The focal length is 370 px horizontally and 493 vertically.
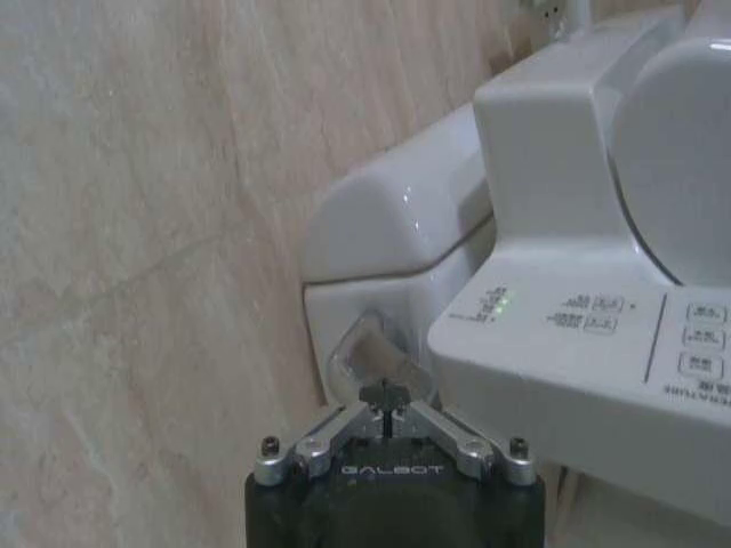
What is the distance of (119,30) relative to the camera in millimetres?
257

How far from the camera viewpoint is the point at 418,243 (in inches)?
11.22

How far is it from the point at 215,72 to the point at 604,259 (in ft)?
1.00

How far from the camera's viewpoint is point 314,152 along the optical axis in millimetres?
369

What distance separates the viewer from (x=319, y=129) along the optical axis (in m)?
0.38

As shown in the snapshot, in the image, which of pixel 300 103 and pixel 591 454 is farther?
pixel 300 103

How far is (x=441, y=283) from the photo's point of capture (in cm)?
28.9

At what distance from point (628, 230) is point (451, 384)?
0.12 metres

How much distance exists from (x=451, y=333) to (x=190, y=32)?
267 millimetres

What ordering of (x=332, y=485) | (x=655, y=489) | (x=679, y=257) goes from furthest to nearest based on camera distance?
(x=679, y=257)
(x=655, y=489)
(x=332, y=485)

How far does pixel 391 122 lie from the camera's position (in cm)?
45.8

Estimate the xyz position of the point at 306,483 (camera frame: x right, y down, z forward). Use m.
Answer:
(-0.019, 0.048, 0.115)

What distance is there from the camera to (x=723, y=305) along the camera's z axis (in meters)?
0.16

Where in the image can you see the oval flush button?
(368, 357)

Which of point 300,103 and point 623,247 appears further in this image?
point 300,103

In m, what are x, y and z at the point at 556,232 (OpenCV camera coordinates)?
(0.125, -0.024, 0.240)

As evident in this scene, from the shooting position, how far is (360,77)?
42.6 cm

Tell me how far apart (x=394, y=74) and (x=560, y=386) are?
1.281 ft
